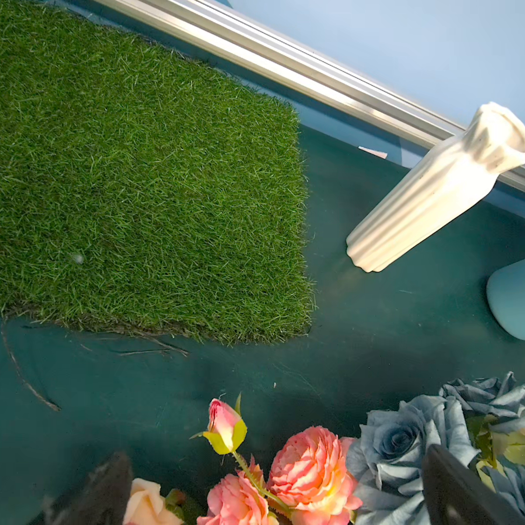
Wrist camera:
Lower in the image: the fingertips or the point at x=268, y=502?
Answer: the point at x=268, y=502
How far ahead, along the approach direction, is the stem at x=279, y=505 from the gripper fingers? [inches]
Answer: 2.3
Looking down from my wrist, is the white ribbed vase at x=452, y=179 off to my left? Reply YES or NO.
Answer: NO
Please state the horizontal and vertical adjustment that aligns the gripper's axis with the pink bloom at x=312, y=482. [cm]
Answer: 2.5 right; 11.8 down
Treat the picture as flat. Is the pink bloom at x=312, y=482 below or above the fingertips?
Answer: below
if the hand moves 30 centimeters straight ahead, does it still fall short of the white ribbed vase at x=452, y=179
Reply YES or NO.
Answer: NO
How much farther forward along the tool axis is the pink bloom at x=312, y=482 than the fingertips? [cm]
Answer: 6.1
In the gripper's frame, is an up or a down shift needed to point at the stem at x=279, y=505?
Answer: down
